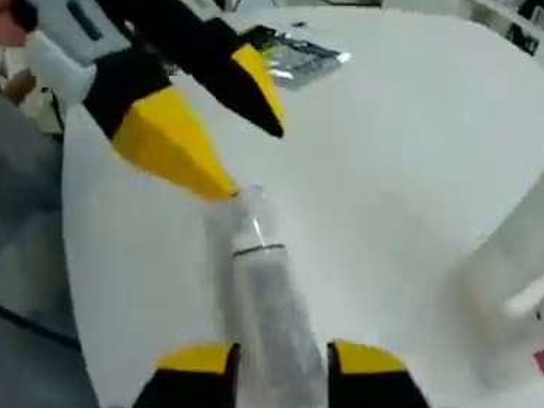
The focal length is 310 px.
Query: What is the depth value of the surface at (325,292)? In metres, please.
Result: 0.157 m.
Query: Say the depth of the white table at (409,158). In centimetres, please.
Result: 23.0 cm.
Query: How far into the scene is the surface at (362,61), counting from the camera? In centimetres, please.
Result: 34.5 cm.
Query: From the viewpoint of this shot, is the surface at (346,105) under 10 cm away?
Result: No.
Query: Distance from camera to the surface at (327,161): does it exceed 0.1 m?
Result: Yes.
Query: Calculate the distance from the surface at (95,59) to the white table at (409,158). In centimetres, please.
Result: 22.7 cm.
